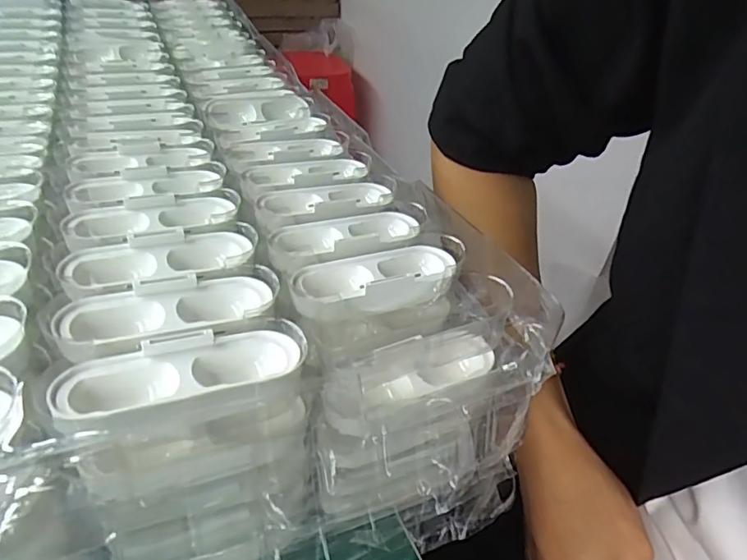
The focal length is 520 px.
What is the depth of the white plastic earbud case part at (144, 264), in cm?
19.5
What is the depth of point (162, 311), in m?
0.167
